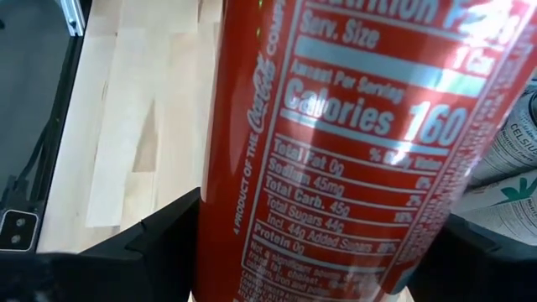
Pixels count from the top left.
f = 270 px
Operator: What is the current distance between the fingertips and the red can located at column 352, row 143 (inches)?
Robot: It measures 2.4 inches.
